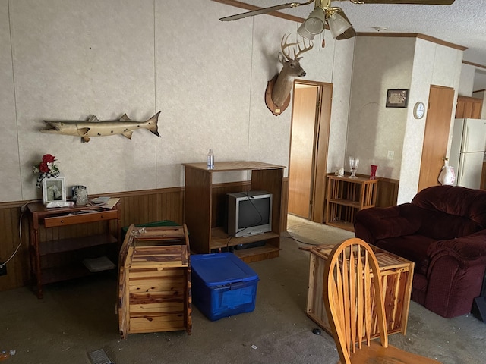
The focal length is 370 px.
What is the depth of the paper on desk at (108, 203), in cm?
318.6
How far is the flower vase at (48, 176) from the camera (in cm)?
301.2
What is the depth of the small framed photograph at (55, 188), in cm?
304.7
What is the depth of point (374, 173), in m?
4.996
